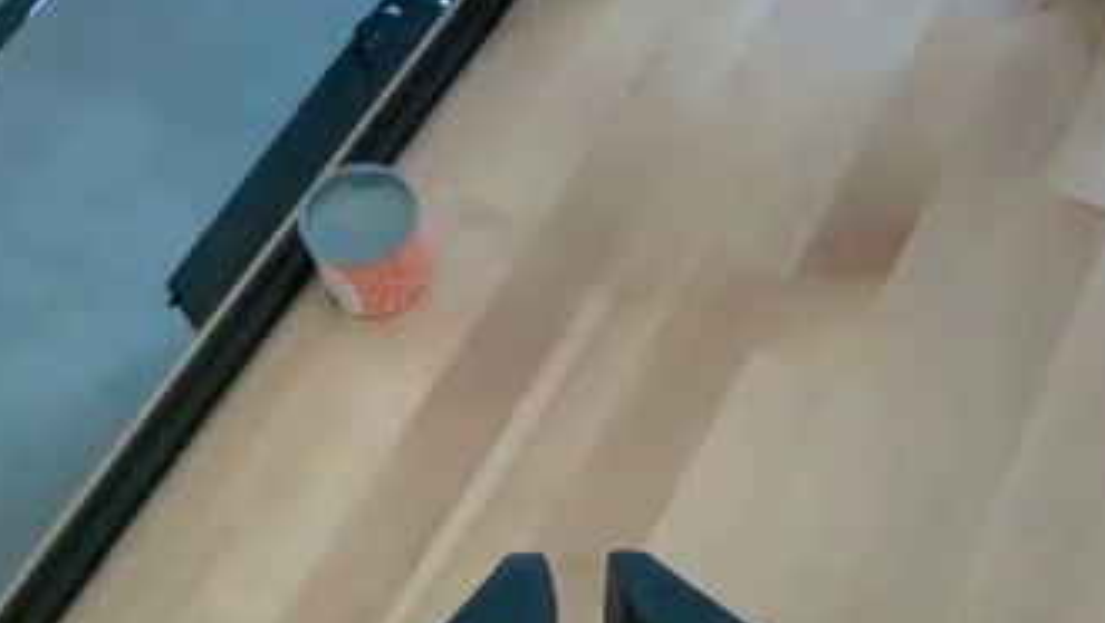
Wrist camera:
The orange can — how wide is it in reality? A rough figure will do.
59 mm.
I'd like the distance from the camera to the orange can. A rough figure will do.
582 mm.
How long is the orange can at its longest point? A rough figure will do.
84 mm.
